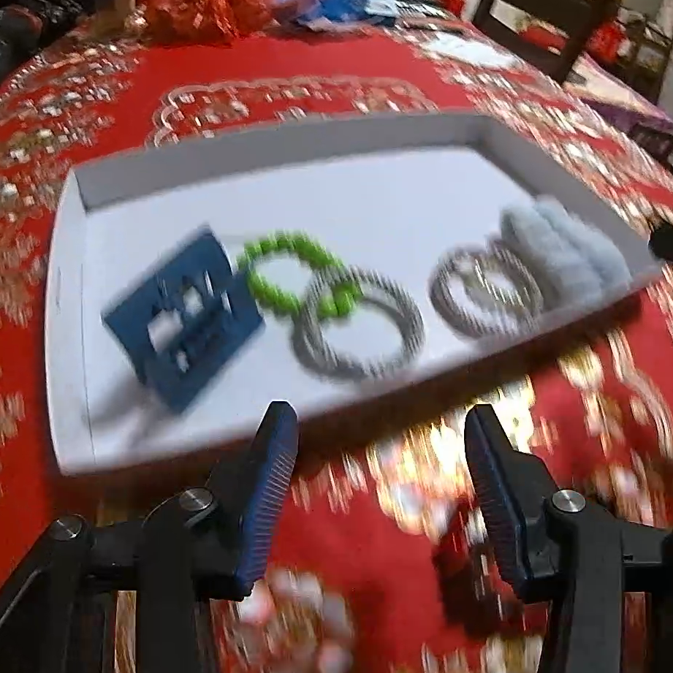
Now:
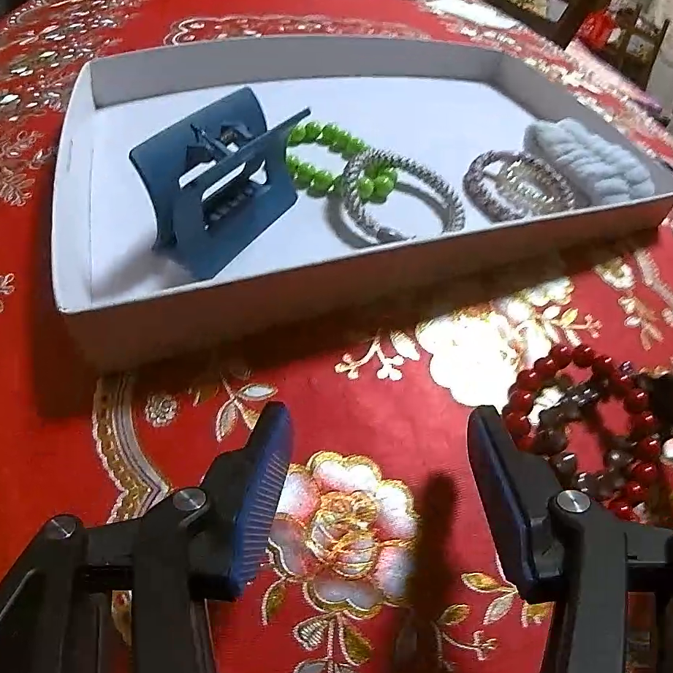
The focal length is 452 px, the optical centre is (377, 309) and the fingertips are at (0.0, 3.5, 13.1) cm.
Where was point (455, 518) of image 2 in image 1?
[387, 624]
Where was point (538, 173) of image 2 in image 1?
[510, 266]
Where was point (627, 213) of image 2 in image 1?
[594, 307]
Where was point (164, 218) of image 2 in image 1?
[137, 366]
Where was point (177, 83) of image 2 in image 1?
[161, 181]
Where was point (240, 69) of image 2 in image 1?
[220, 162]
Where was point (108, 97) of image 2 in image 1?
[97, 199]
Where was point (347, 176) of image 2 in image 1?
[309, 303]
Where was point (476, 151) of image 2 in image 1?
[446, 246]
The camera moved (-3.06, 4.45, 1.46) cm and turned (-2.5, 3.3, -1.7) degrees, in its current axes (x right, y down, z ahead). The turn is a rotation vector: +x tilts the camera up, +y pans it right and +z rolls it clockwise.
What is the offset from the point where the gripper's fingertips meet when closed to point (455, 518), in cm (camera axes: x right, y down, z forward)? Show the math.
In image 1: (387, 624)
Lens distortion: large, but it has little effect on this depth
With the camera's turn undone = (387, 624) rotated by (2.5, -3.3, 1.7) degrees = (352, 596)
Shift in x = 352 - 455 = -103 px
Pixels from centre = 352 - 377 = -25 px
Depth = (focal length * move right - pixels from centre * move ahead) / shift = (452 * (-3.06) - (-25) * 1.46) / (-103) = (-1383.12 - (-36.5)) / (-103) = -1346.62 / (-103) = 13.1 cm
Right of the camera: about 2.5 cm
Down from the camera: about 6.7 cm
From the fingertips = (right, down, depth) - fingertips = (2.5, 6.7, 13.1) - (0.0, 3.5, 13.1) = (2.5, 3.2, 0.0) cm
Between the fingers? no
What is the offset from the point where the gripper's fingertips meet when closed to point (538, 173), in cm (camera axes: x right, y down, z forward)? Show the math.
In image 1: (510, 266)
Lens distortion: too large to triangulate
Estimated depth: about 23.6 cm
Right of the camera: about 9.1 cm
Down from the camera: about -7.7 cm
From the fingertips = (right, down, depth) - fingertips = (9.1, -7.7, 23.6) - (0.0, 3.5, 13.1) = (9.1, -11.2, 10.5) cm
Between the fingers? no
